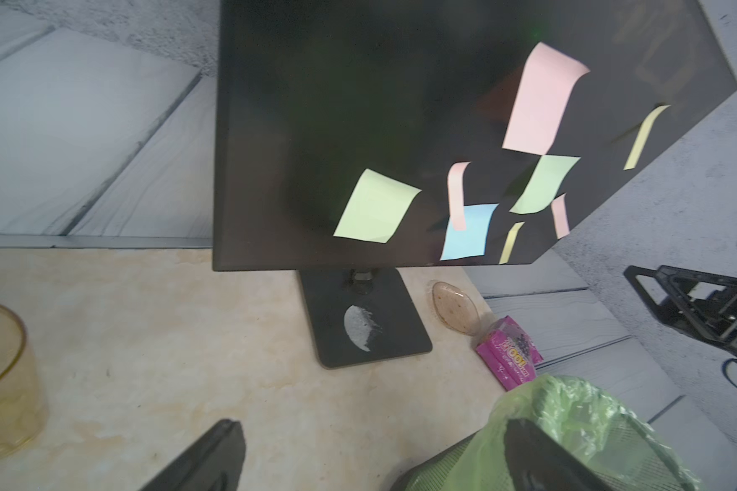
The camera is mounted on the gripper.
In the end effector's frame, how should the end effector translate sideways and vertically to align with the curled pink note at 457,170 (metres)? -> The gripper should go 0.103 m right and 0.033 m up.
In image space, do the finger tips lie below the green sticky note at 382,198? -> Yep.
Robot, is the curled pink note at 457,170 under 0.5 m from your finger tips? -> yep
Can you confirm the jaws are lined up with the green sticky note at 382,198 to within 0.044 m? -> yep
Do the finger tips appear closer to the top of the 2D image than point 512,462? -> Yep.
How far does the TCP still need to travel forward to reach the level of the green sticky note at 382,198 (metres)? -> 0.232 m or so.
